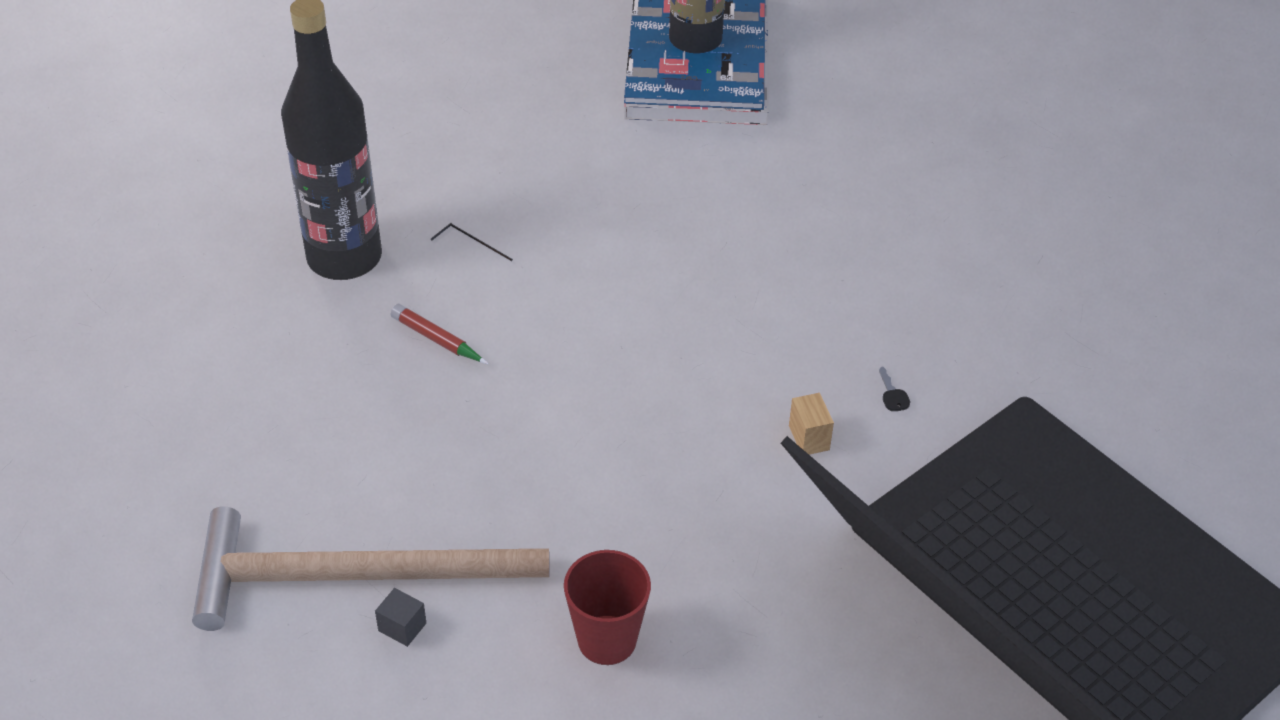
The block at (811, 423) to the hammer at (339, 566), how far?

approximately 0.4m

Say the depth of the spot at pixel (534, 144).

approximately 1.9m

Give me the range from the camera to the block at (811, 423).

approximately 1.6m

I'm trying to figure out if the spot at pixel (1061, 299) or the spot at pixel (244, 574) is closer to the camera. Which?

the spot at pixel (244, 574)

Estimate, in the real 3D scene, the distance from the key at (893, 394) to the spot at pixel (749, 50).

approximately 0.5m

What distance is the hammer at (339, 566) from the camera at?

approximately 1.5m

Measure the straight-line distance from the spot at pixel (1145, 510) to the spot at pixel (686, 40).

approximately 0.7m

